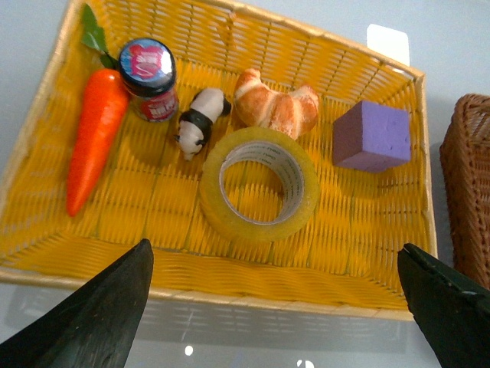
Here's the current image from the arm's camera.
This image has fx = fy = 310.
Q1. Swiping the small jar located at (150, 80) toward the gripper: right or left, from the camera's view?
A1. right

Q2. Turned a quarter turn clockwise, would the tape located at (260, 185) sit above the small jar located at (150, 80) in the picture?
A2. no

